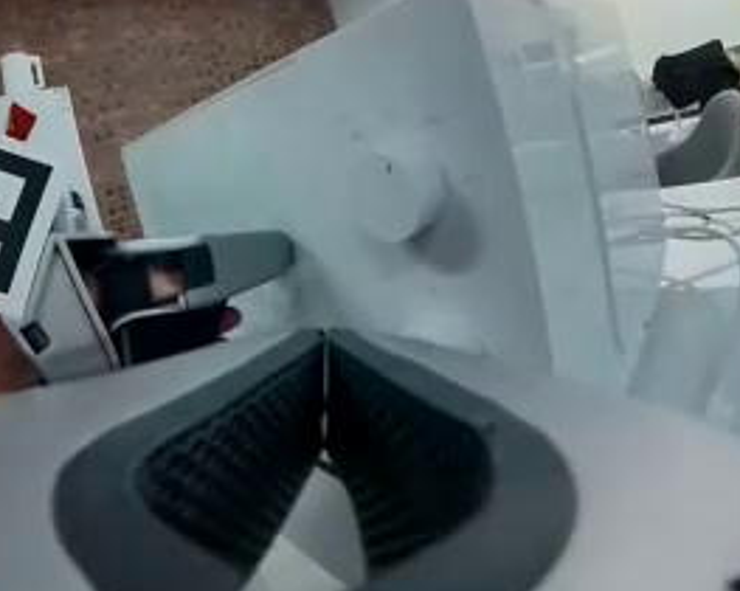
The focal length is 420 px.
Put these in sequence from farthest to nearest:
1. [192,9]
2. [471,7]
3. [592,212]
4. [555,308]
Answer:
[192,9], [592,212], [555,308], [471,7]

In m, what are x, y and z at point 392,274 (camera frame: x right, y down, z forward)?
(0.010, -0.009, 0.192)

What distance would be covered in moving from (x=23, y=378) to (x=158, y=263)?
0.238 ft

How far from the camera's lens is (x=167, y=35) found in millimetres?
2272

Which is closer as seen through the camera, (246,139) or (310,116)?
(310,116)

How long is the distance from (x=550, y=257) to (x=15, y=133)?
2.097 metres

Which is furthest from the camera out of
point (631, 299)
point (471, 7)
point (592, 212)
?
point (631, 299)

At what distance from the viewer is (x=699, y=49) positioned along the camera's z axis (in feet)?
6.056

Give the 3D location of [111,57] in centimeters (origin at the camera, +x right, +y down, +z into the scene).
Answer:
(-163.9, -136.9, 206.8)

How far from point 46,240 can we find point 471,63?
16.2 centimetres

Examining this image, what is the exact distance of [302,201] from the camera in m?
0.210

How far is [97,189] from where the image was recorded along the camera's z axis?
2.222 metres

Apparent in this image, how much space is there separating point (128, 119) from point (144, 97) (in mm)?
192

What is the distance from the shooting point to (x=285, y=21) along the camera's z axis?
288.3 cm

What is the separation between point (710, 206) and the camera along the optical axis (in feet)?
1.442

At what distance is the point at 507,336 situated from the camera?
169 mm

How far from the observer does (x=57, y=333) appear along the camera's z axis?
0.459 feet

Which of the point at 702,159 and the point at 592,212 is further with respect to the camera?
the point at 702,159

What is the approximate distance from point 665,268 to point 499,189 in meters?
0.331

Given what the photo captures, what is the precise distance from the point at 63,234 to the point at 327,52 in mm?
128

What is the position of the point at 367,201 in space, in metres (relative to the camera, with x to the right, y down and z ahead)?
(-0.001, -0.036, 0.165)

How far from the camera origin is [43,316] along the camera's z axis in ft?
0.445

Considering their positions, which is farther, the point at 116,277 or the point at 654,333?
the point at 654,333
